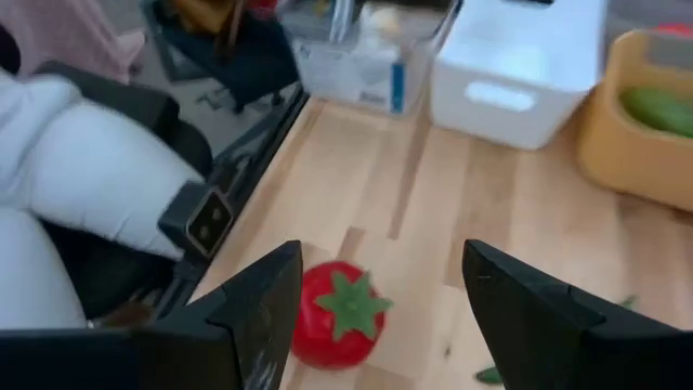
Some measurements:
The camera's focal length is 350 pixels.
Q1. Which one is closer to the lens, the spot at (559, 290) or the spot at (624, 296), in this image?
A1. spot at (559, 290)

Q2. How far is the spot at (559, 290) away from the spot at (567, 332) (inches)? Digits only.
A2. 0.4

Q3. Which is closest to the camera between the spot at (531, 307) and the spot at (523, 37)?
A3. spot at (531, 307)

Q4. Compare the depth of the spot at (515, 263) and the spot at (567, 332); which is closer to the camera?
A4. spot at (567, 332)

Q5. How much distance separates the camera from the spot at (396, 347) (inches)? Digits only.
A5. 9.9

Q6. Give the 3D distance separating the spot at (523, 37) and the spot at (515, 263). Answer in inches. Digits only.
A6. 17.9

